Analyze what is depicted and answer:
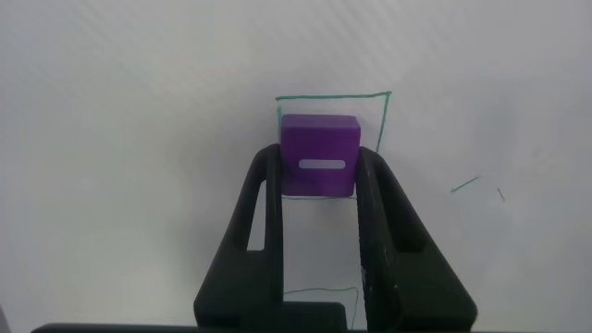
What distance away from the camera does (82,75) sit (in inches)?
4.67

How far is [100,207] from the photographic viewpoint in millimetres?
147

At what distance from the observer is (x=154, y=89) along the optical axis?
121 mm

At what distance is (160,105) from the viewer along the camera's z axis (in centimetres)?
12.4

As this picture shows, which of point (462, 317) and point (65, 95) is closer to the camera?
point (462, 317)

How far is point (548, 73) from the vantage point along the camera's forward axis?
117 millimetres

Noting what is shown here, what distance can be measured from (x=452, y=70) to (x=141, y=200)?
0.488 feet

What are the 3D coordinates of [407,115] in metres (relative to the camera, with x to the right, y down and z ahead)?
(0.048, -0.023, 0.125)

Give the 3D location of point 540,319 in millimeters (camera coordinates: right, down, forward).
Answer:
(152, 92, 183)

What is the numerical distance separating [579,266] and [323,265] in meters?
0.14

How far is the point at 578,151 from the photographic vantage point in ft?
0.43

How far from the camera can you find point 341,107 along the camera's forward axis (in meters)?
0.12

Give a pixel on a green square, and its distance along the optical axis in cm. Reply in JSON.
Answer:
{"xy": [379, 117], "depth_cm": 12.6}

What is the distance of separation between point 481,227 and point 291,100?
11.6 cm

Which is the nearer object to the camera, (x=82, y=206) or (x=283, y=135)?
(x=283, y=135)

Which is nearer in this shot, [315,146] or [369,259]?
[369,259]

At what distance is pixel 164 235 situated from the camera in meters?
0.15
